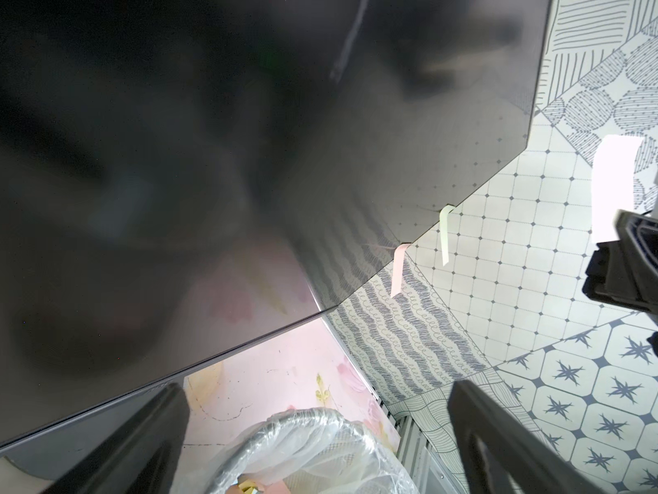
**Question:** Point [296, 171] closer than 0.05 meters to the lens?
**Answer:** nope

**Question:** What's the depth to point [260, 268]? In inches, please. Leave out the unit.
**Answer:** 6.8

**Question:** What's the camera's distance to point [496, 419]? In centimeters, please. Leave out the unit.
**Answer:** 7.7

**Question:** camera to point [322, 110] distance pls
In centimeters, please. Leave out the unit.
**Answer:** 9.6

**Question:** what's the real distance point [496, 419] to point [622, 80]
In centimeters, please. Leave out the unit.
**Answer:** 59.5

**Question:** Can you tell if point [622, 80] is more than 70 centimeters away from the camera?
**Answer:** nope

